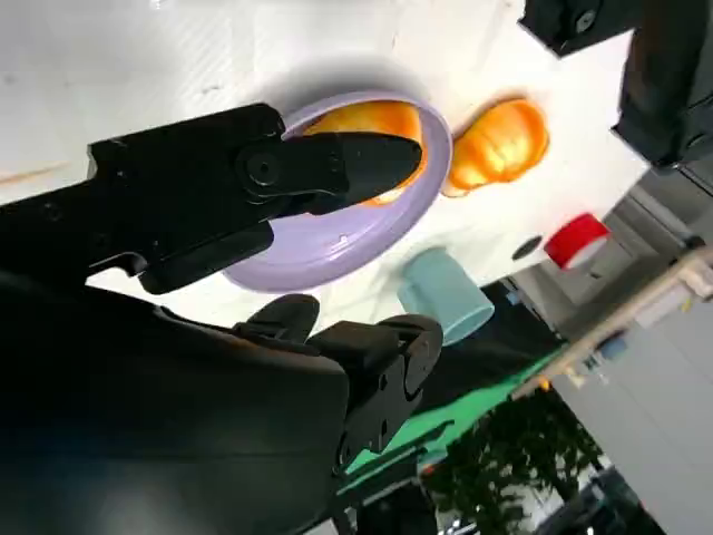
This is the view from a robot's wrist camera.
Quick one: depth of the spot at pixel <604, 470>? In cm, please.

Around 380 cm

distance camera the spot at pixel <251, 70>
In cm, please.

Around 24 cm

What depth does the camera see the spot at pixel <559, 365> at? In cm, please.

Around 207 cm

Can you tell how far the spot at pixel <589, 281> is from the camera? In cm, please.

Around 205 cm

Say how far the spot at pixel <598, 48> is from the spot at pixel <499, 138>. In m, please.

Around 0.13 m

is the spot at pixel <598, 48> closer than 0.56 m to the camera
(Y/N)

Y

